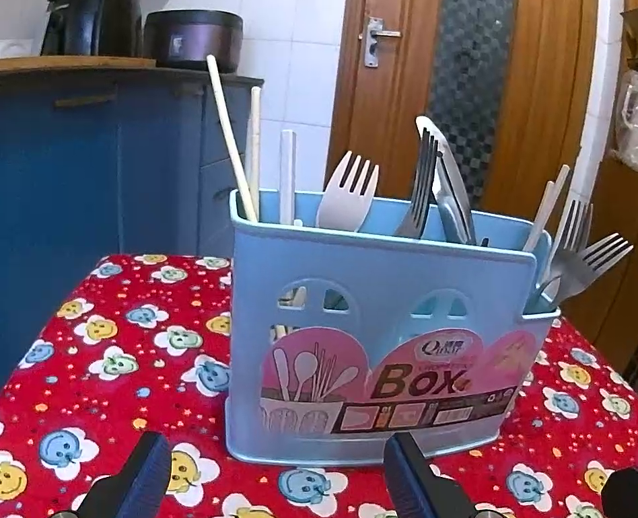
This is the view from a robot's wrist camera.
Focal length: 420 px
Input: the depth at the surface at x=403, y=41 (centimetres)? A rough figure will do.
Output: It's roughly 124 centimetres from the lens.
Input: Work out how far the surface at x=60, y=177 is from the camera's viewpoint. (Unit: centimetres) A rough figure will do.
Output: I'd say 57 centimetres.
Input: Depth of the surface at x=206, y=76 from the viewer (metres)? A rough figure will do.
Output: Roughly 0.98 metres from the viewpoint.
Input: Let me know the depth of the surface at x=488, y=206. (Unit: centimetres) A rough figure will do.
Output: Close to 139 centimetres.
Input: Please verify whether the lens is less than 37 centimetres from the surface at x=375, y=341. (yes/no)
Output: Yes
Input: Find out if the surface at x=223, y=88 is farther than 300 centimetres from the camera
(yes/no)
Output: No
